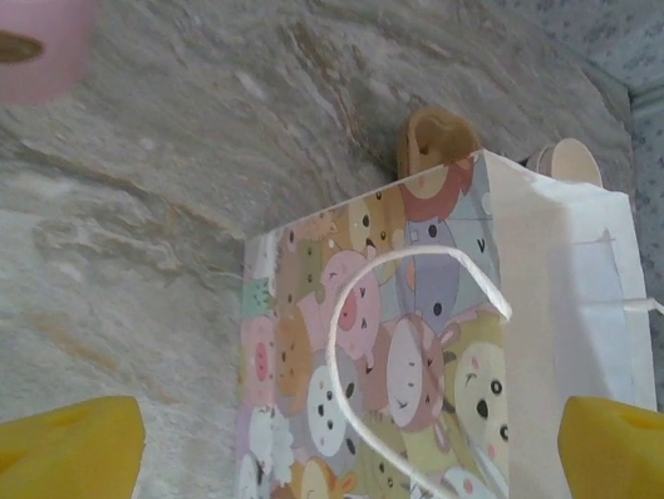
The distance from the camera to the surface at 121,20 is 40.2 cm.
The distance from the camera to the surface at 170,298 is 39.2 cm.
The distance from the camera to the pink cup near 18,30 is 26.7 cm.
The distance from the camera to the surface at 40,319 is 34.6 cm.
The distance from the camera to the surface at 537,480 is 30.4 cm.
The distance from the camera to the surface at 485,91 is 63.2 cm.
